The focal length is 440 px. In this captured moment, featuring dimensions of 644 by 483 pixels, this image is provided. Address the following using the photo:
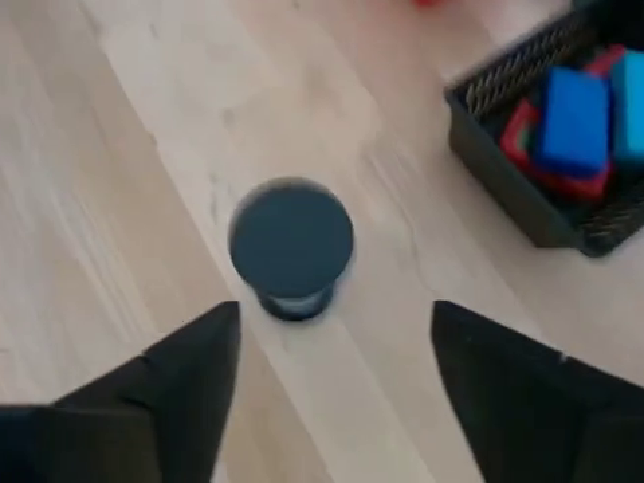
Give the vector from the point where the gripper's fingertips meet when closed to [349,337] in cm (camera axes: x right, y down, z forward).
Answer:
(1.2, 3.5, 13.7)

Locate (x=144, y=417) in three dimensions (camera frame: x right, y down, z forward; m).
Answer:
(-0.023, 0.023, 0.054)

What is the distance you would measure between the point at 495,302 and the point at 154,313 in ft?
0.645

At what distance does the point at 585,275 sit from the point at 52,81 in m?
0.361

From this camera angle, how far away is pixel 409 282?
257 mm

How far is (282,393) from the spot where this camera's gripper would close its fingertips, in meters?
0.145

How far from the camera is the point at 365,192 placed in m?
0.271

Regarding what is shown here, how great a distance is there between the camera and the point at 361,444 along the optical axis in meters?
0.232

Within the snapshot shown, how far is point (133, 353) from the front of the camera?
0.786 feet

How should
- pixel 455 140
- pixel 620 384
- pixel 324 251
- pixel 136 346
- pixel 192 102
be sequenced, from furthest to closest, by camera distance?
pixel 192 102, pixel 455 140, pixel 136 346, pixel 324 251, pixel 620 384

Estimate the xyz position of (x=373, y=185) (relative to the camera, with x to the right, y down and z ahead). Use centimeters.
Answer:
(3.1, -3.4, 27.2)

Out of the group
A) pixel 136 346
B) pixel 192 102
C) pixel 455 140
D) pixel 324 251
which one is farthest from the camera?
pixel 192 102

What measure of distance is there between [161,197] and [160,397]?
8.85 inches

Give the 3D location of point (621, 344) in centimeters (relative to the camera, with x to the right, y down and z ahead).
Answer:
(16.6, 5.7, 25.1)

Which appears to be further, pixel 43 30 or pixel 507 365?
pixel 43 30

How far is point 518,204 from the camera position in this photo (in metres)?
0.244

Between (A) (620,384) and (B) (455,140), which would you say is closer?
(A) (620,384)

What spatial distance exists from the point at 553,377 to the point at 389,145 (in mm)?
227

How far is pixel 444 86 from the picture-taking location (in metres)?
0.293

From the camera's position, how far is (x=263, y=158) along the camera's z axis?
27.4cm

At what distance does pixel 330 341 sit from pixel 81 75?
24.3cm

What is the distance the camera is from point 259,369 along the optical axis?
0.787 feet

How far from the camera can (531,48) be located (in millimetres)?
249

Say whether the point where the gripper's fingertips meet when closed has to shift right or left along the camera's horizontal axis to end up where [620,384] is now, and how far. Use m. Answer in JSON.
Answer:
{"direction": "right", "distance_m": 0.042}

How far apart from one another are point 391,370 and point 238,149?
0.533ft

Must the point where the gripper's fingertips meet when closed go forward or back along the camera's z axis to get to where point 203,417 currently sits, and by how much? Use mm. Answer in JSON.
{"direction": "back", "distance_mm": 34}
